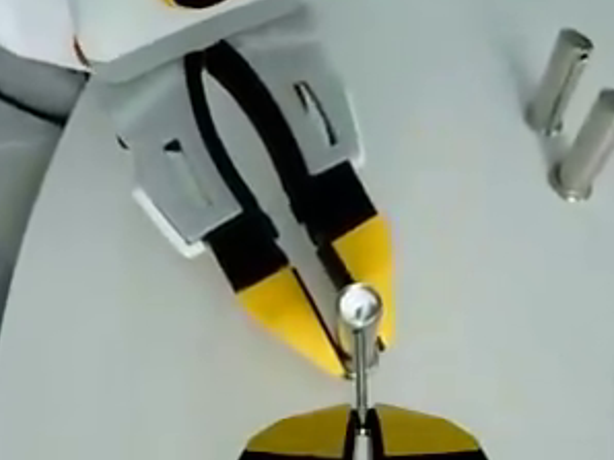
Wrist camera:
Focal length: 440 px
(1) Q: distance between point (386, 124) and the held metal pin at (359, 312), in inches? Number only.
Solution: 5.8
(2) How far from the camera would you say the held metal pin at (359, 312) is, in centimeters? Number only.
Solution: 11.9
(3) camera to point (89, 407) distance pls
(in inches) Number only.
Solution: 6.6
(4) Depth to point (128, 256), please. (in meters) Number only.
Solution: 0.207
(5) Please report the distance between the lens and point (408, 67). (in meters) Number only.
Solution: 0.263
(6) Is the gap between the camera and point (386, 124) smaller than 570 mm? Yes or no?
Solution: yes
